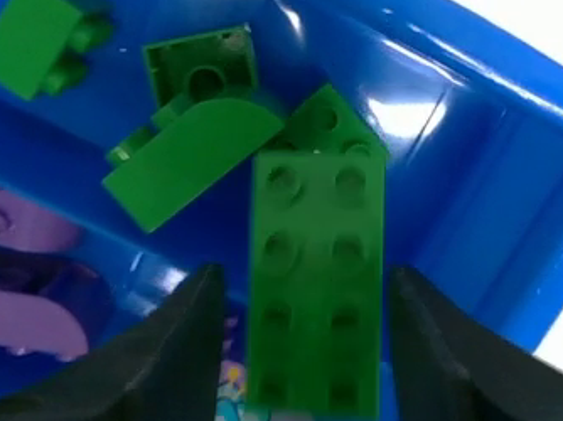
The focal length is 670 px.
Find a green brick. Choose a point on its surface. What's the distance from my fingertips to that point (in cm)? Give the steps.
Where the fingertips would meet: pixel (305, 278), depth ≈ 14.9 cm
Green brick: pixel (317, 202), depth ≈ 15.4 cm
Ahead = object depth - fingertip depth = 15.4 - 14.9 = 0.5 cm
Right of the fingertips ≈ 0.3 cm
Down from the fingertips ≈ -1.7 cm
Straight-line distance = √(ahead² + right² + down²) = √(0.5² + 0.3² + (-1.7)²) = 1.8 cm
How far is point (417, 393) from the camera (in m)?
0.098
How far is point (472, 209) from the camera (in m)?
0.211
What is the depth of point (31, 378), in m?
0.226
